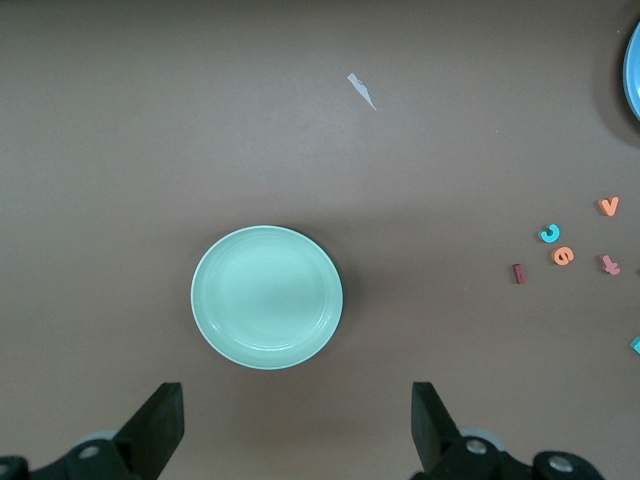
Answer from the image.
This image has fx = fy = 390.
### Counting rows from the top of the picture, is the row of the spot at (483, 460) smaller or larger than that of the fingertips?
Larger

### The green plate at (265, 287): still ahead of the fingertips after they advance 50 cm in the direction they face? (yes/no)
No

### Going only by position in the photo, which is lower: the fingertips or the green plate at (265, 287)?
The fingertips

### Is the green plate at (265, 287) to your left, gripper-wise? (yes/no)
Yes

